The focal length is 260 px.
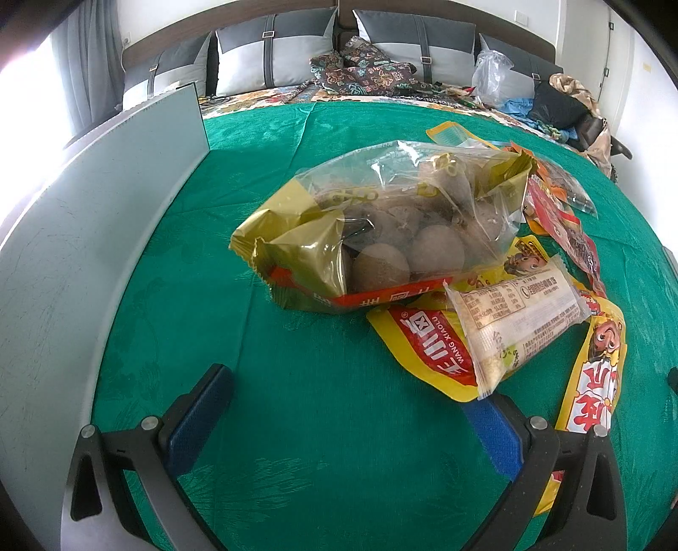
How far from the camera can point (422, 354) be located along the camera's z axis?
0.335 feet

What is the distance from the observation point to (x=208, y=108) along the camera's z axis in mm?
769

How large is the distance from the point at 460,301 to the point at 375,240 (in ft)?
0.130

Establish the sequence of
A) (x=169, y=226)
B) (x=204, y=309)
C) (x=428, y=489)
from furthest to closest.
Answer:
(x=169, y=226) > (x=204, y=309) > (x=428, y=489)

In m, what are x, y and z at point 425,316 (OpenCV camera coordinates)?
(0.037, 0.011, 0.112)

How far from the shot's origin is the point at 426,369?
0.320 feet

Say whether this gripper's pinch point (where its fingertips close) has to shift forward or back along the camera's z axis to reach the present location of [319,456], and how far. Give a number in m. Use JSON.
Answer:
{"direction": "back", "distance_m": 0.034}

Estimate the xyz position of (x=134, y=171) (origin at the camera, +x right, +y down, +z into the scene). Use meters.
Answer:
(-0.176, -0.101, 0.153)

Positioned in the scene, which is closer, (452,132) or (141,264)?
(141,264)

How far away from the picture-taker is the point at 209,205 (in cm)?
20.7

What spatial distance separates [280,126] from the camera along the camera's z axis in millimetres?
323

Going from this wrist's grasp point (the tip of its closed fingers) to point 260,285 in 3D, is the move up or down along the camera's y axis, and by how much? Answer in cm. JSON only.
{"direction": "up", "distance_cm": 3.8}

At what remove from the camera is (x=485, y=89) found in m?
0.808

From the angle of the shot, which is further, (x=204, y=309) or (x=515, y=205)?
(x=204, y=309)

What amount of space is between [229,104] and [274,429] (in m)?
1.094

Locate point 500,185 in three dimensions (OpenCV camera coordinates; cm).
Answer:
(7.0, -4.6, 9.4)

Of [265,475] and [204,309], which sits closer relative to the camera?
[265,475]

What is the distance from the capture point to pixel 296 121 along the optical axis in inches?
13.19

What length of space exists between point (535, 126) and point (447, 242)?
4.078 feet

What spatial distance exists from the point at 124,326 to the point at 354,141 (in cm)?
29.7

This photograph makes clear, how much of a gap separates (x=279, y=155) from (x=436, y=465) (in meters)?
0.303

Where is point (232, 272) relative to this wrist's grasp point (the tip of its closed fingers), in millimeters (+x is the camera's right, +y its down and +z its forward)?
(-71, -46, 29)

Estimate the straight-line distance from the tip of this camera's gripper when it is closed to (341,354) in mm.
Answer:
6

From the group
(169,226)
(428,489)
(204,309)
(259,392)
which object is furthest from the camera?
(169,226)

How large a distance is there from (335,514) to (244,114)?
1.805ft

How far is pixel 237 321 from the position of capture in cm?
13.8

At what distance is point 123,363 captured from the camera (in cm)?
11.8
